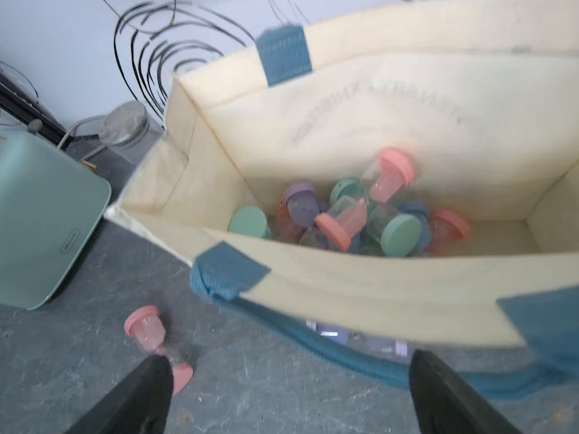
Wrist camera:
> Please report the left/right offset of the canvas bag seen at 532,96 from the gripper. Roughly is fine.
Looks like 16cm right.
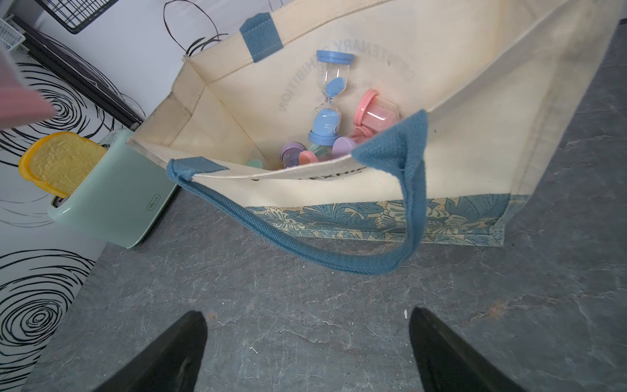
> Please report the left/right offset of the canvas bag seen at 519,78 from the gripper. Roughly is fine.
Looks like 11cm right.
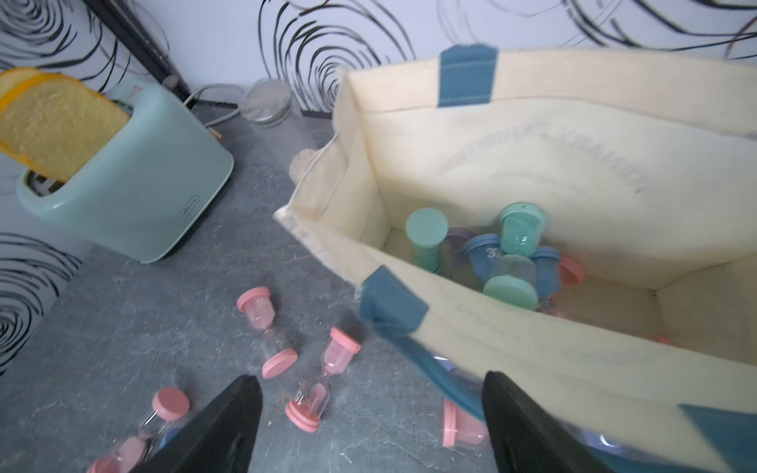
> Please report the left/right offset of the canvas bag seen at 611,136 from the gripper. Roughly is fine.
Looks like 17cm right.
